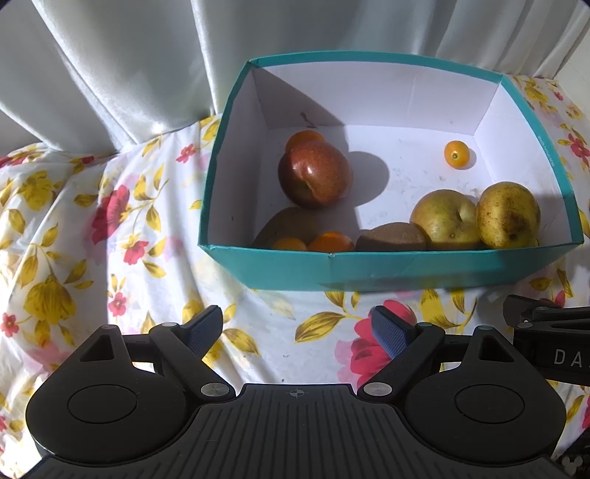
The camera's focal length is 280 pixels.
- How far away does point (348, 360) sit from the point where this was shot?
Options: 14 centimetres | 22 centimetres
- 22 centimetres
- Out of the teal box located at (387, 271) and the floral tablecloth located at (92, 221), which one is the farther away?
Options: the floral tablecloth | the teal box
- the floral tablecloth
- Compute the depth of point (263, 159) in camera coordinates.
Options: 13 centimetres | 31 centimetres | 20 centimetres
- 31 centimetres
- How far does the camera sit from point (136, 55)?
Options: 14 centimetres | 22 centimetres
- 22 centimetres
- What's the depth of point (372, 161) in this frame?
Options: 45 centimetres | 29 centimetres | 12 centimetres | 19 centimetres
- 29 centimetres
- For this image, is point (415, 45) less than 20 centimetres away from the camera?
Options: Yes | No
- No
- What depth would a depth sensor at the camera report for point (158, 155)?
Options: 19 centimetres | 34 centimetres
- 34 centimetres
